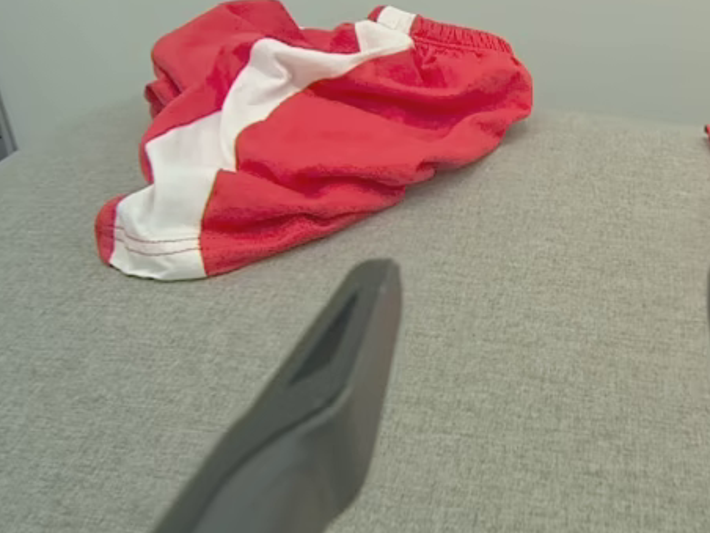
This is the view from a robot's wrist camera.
- depth of the surface at (x=527, y=532)
A) 215 mm
B) 131 mm
- A
- depth of the surface at (x=556, y=370)
A) 261 mm
B) 169 mm
- A
- depth of the surface at (x=673, y=32)
A) 1139 mm
B) 663 mm
- B
- depth of the surface at (x=325, y=379)
A) 91 mm
B) 45 mm
- A
- depth of the surface at (x=402, y=529)
A) 131 mm
B) 221 mm
C) 632 mm
D) 374 mm
- B
- depth of the surface at (x=145, y=439)
A) 128 mm
B) 1038 mm
C) 258 mm
D) 517 mm
- C
- So how far away from us is the surface at (x=258, y=260) in this picture?
A) 327 mm
B) 501 mm
- A
- Distance, the surface at (x=673, y=32) to the surface at (x=527, y=532)?
A) 588 mm
B) 345 mm
- A
